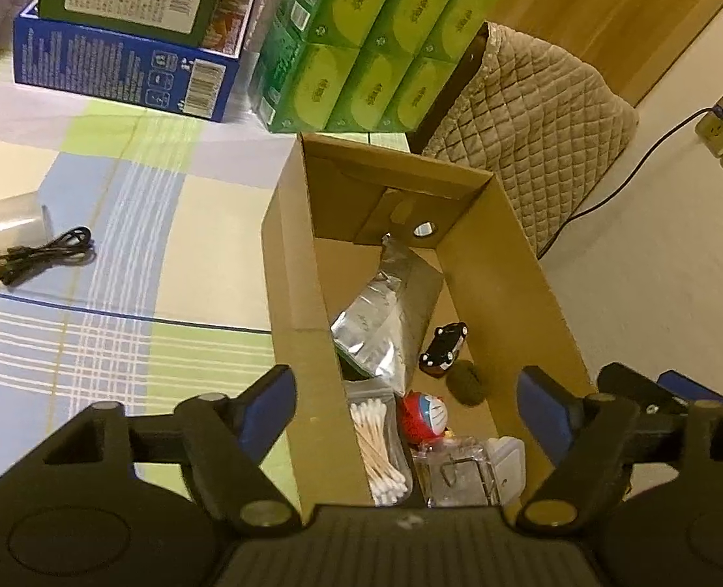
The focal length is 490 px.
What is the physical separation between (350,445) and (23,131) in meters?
0.462

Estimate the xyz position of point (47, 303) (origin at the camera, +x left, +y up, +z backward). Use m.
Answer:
(0.263, -0.013, -0.346)

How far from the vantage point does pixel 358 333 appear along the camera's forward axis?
399 mm

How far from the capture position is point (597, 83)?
718 mm

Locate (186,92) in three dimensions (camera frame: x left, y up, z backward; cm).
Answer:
(20.3, 22.3, -49.5)

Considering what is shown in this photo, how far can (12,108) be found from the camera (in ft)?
1.358

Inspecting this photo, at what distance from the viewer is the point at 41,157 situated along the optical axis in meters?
0.406

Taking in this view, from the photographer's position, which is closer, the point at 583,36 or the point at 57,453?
the point at 57,453

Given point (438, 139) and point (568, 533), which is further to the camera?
point (438, 139)

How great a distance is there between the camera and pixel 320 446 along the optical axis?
0.306 metres

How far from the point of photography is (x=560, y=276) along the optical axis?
99.8 centimetres

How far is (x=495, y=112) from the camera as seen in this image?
0.728 m

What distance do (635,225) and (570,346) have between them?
1.938ft

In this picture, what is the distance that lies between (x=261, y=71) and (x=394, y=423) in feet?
1.456

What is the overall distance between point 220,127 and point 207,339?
0.274 metres

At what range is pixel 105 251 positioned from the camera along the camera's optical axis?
0.395 m

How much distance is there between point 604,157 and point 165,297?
2.690 feet

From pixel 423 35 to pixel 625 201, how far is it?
56.5 centimetres

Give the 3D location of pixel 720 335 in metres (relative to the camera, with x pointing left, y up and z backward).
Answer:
(-0.585, -0.082, -0.641)

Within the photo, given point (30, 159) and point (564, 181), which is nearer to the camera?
point (30, 159)

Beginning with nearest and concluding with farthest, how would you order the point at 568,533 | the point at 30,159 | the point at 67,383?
1. the point at 568,533
2. the point at 67,383
3. the point at 30,159

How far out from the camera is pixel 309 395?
32.2 cm

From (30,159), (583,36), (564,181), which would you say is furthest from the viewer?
(564,181)
